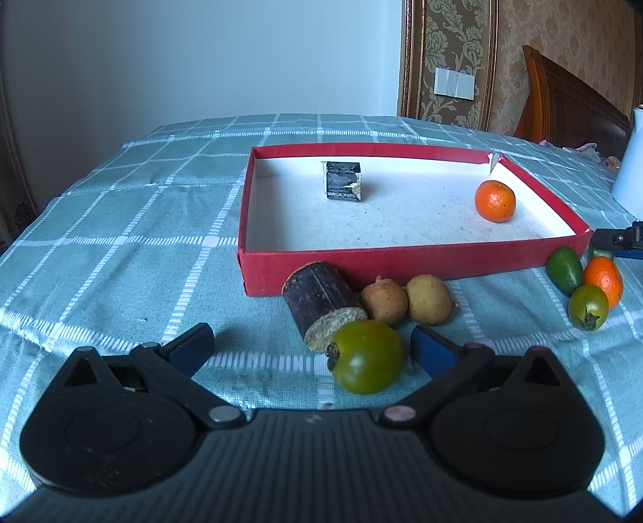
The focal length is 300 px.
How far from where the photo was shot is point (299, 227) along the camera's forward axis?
0.229m

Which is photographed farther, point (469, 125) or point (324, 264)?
point (469, 125)

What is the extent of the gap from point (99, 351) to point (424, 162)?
35.3 cm

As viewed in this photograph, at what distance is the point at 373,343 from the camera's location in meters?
0.116

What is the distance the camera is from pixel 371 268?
0.535ft

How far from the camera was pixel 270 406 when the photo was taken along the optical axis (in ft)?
0.395

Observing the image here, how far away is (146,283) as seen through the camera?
182 mm

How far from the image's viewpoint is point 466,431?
0.048m

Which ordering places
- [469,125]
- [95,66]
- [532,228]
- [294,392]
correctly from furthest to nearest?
[469,125], [95,66], [532,228], [294,392]

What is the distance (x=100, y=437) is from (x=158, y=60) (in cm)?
86.6

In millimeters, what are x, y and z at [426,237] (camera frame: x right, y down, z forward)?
(89, -13, 223)

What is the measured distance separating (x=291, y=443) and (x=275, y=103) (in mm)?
851

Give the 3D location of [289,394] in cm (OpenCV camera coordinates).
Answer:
(-1.1, 6.3, 12.6)

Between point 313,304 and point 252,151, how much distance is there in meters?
0.204

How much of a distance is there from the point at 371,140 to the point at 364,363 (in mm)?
407

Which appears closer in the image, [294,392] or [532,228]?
[294,392]

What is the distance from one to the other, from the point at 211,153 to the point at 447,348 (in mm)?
393

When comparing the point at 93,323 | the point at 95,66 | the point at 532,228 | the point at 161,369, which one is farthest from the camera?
the point at 95,66

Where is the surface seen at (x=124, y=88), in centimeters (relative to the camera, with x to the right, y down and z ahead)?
(-51.8, -45.5, 60.7)

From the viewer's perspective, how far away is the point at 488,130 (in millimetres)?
952

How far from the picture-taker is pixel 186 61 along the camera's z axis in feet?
2.041

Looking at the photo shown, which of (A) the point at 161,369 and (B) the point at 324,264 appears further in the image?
(B) the point at 324,264

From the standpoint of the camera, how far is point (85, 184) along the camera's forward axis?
330mm
